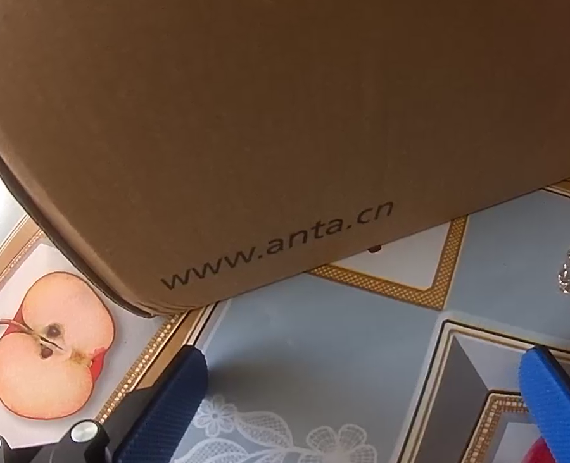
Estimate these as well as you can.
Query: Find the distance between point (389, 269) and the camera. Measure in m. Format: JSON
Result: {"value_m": 0.132}
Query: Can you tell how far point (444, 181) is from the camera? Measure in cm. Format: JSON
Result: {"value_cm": 11.8}
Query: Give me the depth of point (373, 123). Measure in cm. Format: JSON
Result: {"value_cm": 9.2}
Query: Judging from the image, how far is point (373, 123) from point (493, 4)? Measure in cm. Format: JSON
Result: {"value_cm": 4.2}
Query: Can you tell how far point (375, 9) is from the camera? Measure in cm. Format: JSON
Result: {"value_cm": 6.6}
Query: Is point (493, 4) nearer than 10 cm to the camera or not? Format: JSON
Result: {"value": true}
